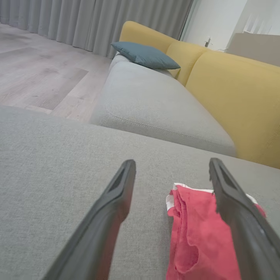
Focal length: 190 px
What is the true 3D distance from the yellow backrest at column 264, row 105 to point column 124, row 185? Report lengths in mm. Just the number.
787
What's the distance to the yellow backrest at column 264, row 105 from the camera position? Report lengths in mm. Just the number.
680
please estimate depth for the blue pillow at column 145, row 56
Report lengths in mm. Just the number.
1613
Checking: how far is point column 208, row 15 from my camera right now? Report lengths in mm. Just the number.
2300
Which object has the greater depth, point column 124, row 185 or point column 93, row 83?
point column 93, row 83
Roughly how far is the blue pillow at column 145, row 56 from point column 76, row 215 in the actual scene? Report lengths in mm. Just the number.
1596
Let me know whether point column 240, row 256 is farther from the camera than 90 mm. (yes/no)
No
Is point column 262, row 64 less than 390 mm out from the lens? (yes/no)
No
